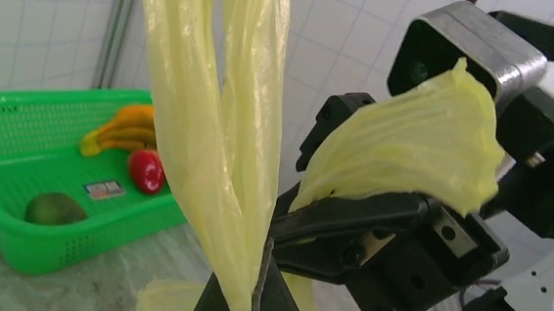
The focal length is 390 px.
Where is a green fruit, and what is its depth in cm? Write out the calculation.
Position in the image: (55, 208)
Opposite edges: (26, 209), (82, 209)
Size in pixels = 82 − 26 = 56 px
True size ≈ 5.8 cm
Distance from the camera = focal length × true size / size in pixels = 390 × 5.8 / 56 = 40.4 cm
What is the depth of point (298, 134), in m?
0.781
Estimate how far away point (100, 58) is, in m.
0.842
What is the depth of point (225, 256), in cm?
7.6
